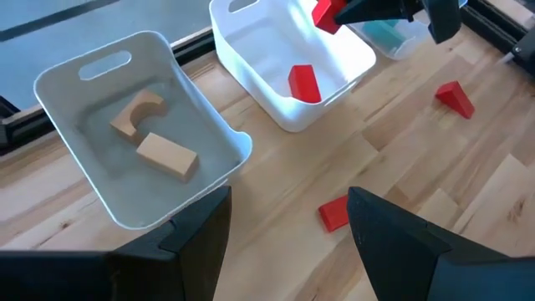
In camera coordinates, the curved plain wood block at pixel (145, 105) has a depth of 32.8 cm.
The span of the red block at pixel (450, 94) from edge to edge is 3.1 cm.
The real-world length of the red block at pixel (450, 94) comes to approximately 6.6 cm.
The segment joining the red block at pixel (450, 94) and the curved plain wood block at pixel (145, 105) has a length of 45.2 cm.
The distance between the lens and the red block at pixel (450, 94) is 42.9 cm.
